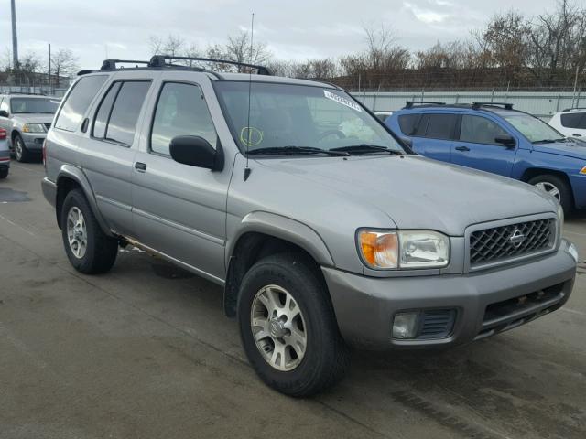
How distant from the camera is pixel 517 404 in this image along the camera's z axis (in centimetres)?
326

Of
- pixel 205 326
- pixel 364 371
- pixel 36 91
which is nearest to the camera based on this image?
pixel 364 371

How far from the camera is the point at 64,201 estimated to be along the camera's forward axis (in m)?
5.48

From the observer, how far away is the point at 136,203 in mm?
4391

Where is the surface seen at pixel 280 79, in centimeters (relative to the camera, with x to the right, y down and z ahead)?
(-9, -108, 440)

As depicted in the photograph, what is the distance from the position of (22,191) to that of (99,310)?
261 inches

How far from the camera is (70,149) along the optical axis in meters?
5.30

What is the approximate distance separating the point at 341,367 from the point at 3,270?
3987 mm

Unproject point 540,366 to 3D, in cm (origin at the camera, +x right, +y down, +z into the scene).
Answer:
(163, 97, 378)

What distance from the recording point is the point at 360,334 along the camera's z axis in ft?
9.19

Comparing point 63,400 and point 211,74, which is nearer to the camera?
point 63,400

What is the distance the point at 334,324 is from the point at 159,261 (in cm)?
356

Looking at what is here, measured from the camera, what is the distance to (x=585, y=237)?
782 cm

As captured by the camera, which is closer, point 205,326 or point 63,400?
point 63,400

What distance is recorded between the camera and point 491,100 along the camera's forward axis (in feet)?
77.0

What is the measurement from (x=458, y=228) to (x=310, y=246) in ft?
2.41

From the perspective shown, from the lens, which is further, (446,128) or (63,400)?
(446,128)

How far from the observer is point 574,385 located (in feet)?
11.5

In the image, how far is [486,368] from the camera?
3727 millimetres

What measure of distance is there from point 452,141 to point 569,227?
2291 millimetres

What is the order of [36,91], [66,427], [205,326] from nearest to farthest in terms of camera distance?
[66,427], [205,326], [36,91]

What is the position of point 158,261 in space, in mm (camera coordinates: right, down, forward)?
(-1425, 443, 6113)

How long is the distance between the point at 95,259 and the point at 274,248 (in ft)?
8.20
